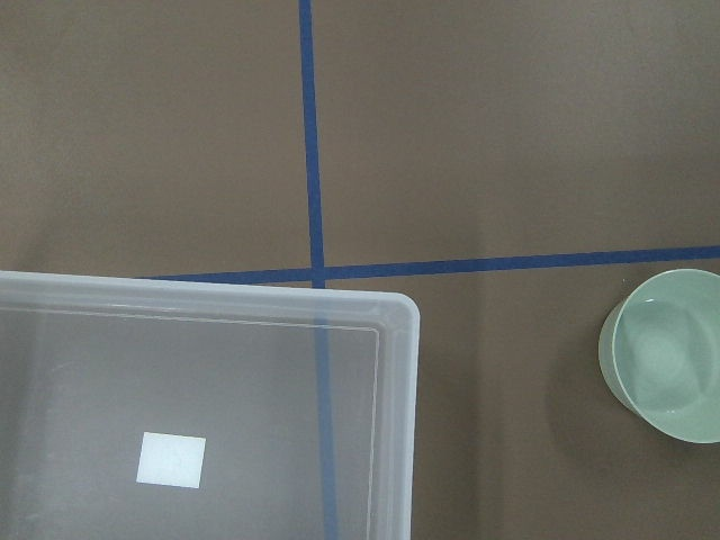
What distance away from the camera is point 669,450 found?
1.290 ft

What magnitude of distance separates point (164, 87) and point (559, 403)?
394mm

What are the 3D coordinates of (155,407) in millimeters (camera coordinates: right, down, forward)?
(-148, 98, 380)

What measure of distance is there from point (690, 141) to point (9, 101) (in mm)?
551

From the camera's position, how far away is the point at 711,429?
1.228ft

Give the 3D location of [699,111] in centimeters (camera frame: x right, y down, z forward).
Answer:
(28.3, -13.5, 43.5)

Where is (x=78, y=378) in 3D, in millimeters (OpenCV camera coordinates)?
(-205, 77, 380)

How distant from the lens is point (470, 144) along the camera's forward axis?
1.384 ft

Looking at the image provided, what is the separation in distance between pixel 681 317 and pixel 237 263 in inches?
13.64

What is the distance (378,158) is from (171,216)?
167mm

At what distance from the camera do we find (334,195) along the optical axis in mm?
411

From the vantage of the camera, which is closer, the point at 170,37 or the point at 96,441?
the point at 96,441

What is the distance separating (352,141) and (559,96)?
0.176 metres

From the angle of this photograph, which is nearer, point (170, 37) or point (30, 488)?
point (30, 488)

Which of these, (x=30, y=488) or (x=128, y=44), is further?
(x=128, y=44)

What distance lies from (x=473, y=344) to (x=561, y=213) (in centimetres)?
12.8

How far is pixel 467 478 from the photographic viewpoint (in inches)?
15.05

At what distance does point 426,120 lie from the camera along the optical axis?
423mm

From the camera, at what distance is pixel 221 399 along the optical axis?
383 millimetres

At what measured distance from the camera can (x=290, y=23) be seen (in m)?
0.432

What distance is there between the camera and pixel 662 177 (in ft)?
1.396
